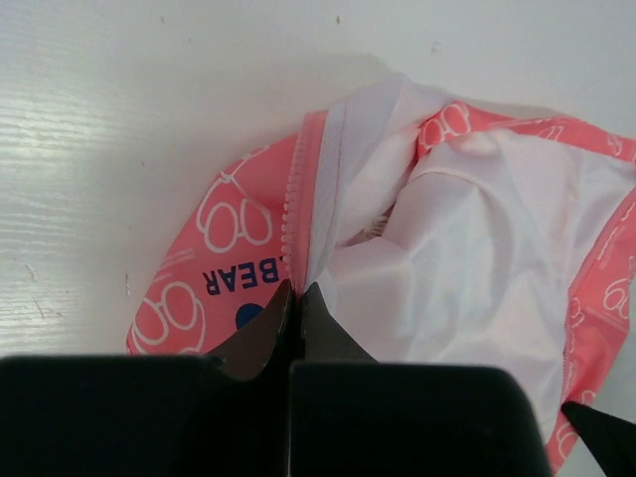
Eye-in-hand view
Input: From the camera, how far is point [106, 143]?
Output: 0.200 m
Input: From the camera, how far is point [461, 83]?
Output: 0.294 m
Input: From the camera, how far is point [154, 145]?
Output: 0.210 m
Input: From the camera, how far is point [633, 144]?
Output: 0.376 m
Input: From the camera, how far is point [24, 53]?
Output: 0.178 m
Input: From the camera, how far is point [343, 91]?
Output: 0.252 m
Input: What is the depth value of point [383, 149]?
Output: 0.254 m
